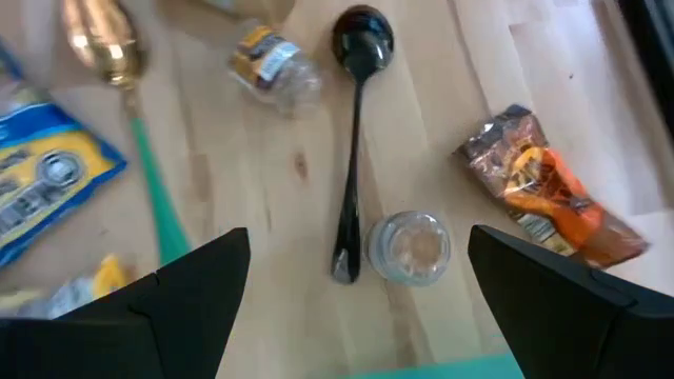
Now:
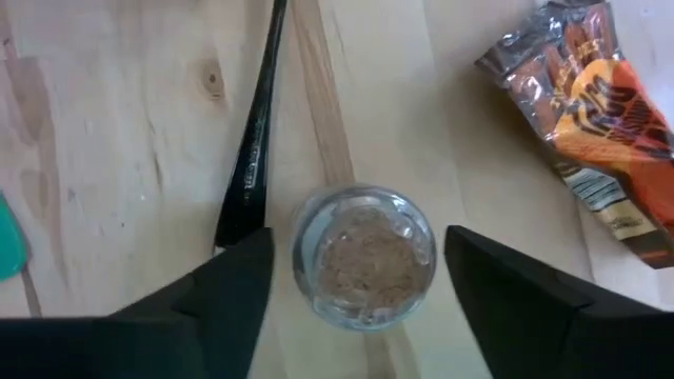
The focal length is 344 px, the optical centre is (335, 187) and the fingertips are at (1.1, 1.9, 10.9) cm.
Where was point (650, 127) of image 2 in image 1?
[560, 188]
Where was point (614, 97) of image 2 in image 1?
[543, 170]
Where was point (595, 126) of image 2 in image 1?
[529, 188]
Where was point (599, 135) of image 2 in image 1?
[532, 193]
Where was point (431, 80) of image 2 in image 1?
[427, 162]
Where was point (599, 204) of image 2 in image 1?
[543, 237]
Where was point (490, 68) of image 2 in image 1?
[461, 157]
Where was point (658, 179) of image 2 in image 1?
[569, 219]
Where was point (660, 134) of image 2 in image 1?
[566, 192]
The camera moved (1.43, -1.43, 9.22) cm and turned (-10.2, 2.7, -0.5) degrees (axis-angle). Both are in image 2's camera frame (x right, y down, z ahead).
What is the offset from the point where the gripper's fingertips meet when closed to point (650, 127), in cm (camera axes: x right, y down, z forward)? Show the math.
Same point in image 1: (560, 188)
Lens distortion: small
With the camera's turn undone = (560, 188) rotated by (10.2, -2.7, 0.5) degrees = (541, 129)
Disparity in x = 541 - 650 = -109 px
Pixels from centre = 541 - 335 = 206 px
Depth = (focal length * move right - pixels from centre * move ahead) / disparity = (344 * 1.43 - 206 * 9.22) / (-109) = (491.92 - 1899.32) / (-109) = -1407.4 / (-109) = 12.9 cm
Right of the camera: about 12.0 cm
Down from the camera: about -2.2 cm
From the fingertips = (right, down, depth) - fingertips = (12.0, -2.2, 12.9) - (1.1, 1.9, 10.9) = (10.9, -4.1, 2.0) cm
Between the fingers? no
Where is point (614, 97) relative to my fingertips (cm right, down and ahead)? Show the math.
Same point in image 1: (543, 170)
Lens distortion: small
With the camera's turn undone = (543, 170) rotated by (10.2, -2.7, 0.5) degrees = (527, 110)
Disparity in x = 527 - 614 = -87 px
Pixels from centre = 527 - 335 = 192 px
Depth = (focal length * move right - pixels from centre * move ahead) / disparity = (344 * 1.43 - 192 * 9.22) / (-87) = (491.92 - 1770.24) / (-87) = -1278.32 / (-87) = 14.7 cm
Right of the camera: about 12.1 cm
Down from the camera: about -3.9 cm
From the fingertips = (right, down, depth) - fingertips = (12.1, -3.9, 14.7) - (1.1, 1.9, 10.9) = (11.0, -5.8, 3.8) cm
Between the fingers? no
